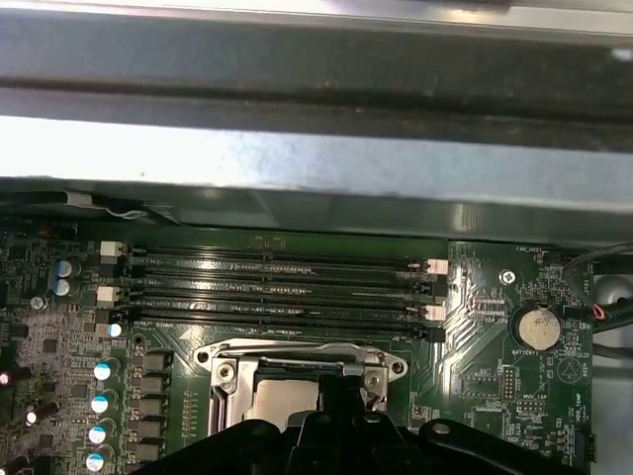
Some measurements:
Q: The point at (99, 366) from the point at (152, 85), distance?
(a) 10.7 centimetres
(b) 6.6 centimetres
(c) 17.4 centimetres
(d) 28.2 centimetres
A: c
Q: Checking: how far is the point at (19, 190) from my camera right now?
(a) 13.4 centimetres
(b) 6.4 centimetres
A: a
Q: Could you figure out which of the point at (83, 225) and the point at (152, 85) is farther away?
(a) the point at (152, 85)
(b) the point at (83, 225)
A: b
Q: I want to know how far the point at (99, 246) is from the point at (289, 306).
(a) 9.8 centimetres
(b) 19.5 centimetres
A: a
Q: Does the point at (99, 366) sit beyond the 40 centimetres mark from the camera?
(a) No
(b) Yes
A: a
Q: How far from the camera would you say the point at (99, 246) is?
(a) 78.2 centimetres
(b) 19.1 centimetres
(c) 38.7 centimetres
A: b
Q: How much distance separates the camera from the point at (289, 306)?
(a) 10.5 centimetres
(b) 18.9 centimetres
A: b
